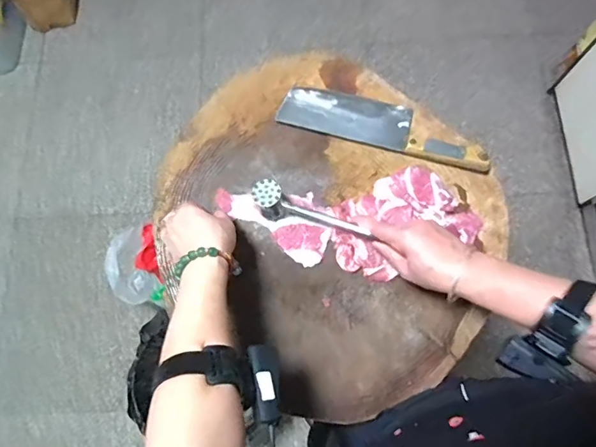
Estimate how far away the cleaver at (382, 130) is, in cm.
61.9
